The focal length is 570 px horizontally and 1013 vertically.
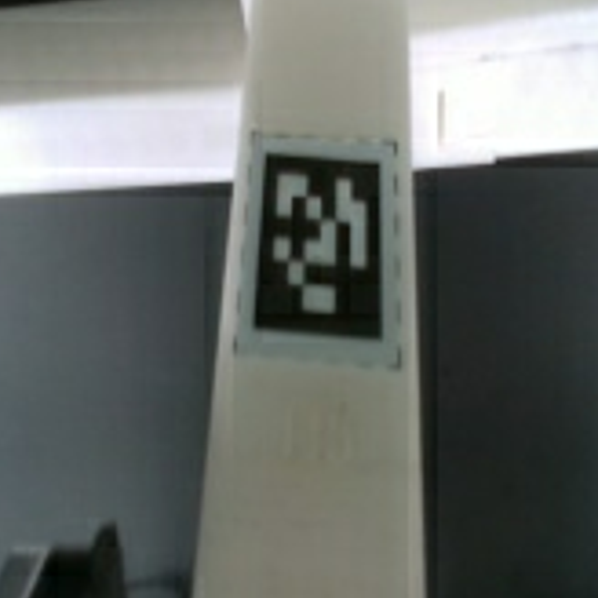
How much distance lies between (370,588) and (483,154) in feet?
0.344

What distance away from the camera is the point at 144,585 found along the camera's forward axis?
1.298 ft

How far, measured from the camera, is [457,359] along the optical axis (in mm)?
255

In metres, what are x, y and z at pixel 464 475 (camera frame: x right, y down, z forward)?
(0.086, 0.052, 0.297)

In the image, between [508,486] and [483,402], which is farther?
[508,486]

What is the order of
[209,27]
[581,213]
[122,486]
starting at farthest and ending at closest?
[122,486] > [581,213] > [209,27]

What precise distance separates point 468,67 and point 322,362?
8.4 cm

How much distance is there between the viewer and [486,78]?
0.153 m

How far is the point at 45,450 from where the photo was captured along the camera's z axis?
327 millimetres

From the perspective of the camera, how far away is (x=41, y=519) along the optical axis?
1.202ft

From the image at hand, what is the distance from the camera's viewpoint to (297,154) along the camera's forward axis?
0.102 meters

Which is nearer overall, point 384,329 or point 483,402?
point 384,329

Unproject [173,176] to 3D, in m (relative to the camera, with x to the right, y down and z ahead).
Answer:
(-0.039, -0.021, 0.179)

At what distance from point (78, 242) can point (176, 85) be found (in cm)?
10.0

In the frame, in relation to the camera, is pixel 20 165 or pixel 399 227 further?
pixel 20 165

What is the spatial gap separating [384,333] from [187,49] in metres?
0.103

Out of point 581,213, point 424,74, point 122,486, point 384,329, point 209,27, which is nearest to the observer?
point 384,329

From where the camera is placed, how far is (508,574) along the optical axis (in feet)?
1.113

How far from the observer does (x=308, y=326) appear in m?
0.092

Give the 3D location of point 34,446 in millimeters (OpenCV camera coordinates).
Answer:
(-145, 46, 327)

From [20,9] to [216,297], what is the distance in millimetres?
98

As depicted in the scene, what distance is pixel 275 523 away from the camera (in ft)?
0.275
